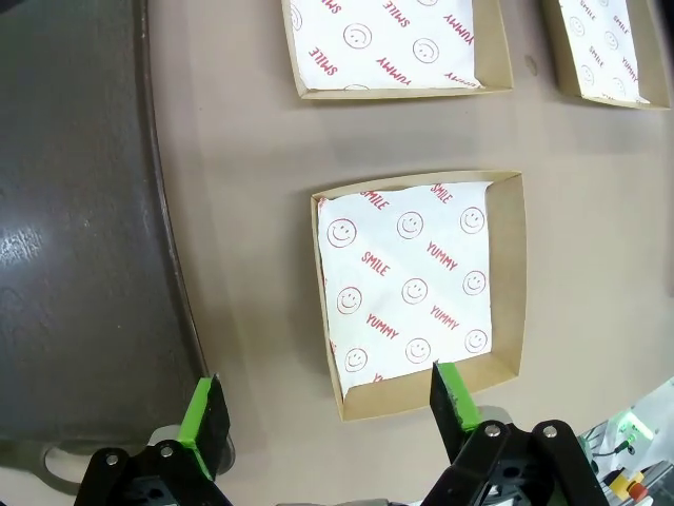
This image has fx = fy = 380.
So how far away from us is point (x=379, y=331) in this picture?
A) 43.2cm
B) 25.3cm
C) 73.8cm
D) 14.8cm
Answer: B
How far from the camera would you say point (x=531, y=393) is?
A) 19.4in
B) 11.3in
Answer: B
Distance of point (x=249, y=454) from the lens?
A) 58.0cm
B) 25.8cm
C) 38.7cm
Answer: B
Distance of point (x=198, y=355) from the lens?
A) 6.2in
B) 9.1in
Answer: B
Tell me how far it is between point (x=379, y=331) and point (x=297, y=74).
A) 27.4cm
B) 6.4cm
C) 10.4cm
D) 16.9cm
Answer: D
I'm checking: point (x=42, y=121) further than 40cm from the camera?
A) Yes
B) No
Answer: B
